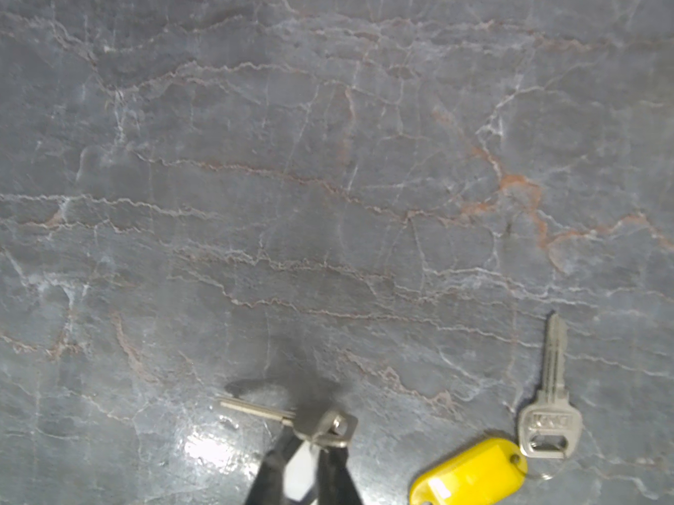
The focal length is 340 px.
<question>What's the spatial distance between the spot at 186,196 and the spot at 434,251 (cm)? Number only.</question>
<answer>9.8</answer>
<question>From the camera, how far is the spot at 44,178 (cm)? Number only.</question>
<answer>12.2</answer>
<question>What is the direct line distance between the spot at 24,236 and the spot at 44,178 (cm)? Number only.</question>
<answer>2.3</answer>
